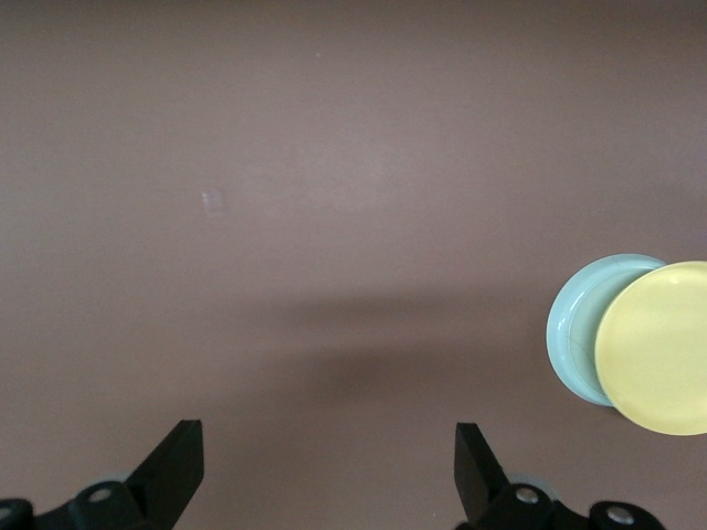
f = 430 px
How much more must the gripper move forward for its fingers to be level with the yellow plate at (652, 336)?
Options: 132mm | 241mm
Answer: 241mm
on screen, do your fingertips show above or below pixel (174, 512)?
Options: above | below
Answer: above
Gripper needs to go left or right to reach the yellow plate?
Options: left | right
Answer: right
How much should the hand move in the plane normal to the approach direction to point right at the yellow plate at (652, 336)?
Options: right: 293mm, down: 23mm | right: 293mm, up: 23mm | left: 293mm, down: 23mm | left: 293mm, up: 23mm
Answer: right: 293mm, down: 23mm
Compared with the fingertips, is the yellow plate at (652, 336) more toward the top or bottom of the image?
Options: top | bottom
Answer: top
